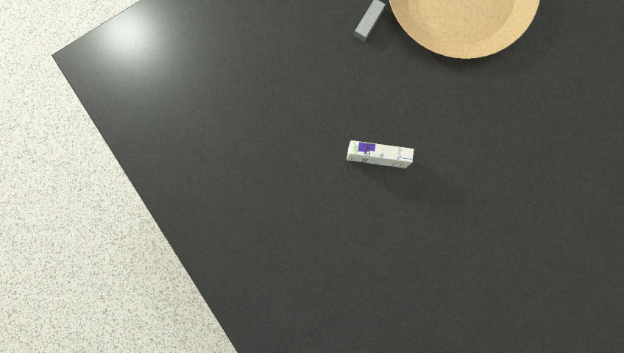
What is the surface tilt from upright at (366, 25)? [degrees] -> 90
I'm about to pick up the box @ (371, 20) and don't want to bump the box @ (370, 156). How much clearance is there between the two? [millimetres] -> 180
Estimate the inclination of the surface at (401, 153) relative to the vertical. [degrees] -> 90
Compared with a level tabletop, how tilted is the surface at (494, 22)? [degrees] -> 0
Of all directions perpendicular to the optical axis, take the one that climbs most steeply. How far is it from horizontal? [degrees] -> 6
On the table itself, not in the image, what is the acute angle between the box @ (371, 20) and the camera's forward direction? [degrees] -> 31
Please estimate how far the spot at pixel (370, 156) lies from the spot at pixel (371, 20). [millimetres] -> 235
